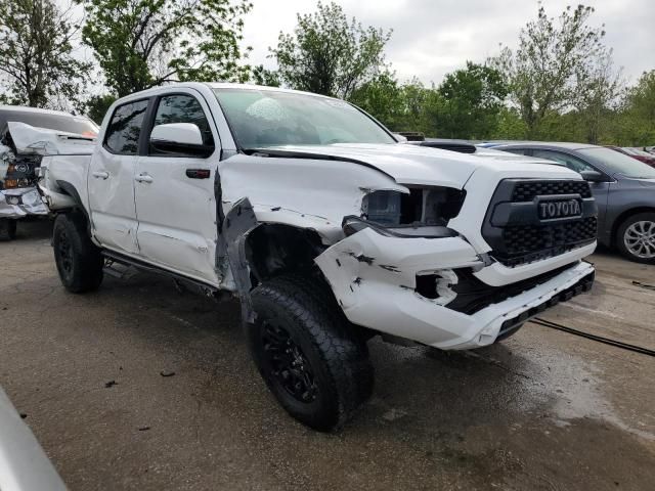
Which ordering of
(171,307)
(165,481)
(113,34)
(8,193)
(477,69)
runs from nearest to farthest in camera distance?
(165,481), (171,307), (8,193), (113,34), (477,69)

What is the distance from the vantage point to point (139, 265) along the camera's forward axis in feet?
13.1

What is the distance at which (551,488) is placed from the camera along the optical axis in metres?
2.14

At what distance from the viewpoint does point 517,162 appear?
2.65m

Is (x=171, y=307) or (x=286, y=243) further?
(x=171, y=307)

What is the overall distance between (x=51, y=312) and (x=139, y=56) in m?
19.3

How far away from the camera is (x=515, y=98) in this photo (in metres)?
28.0

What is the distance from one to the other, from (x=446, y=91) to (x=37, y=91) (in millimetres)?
28915

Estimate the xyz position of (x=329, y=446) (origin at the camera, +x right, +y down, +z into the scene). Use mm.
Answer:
(8, 991, 2441)

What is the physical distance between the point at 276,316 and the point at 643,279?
4.93m

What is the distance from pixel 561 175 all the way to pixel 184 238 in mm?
2302

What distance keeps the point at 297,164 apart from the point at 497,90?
36054 mm

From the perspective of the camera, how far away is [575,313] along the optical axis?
4.41 meters

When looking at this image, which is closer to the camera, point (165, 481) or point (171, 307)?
point (165, 481)

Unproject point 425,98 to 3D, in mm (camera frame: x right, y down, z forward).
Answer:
(9671, -14532, 49000)

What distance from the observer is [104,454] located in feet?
7.80

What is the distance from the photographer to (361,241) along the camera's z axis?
209cm

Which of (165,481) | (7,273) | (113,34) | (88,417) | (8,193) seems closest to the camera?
(165,481)

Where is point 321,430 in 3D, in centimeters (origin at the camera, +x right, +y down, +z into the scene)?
(-3, 94, 251)

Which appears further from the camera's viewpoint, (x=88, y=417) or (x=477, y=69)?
(x=477, y=69)

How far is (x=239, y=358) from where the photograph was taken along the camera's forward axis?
3465 mm

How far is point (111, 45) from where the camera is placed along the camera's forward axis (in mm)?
20250

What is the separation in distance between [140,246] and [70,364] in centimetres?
96
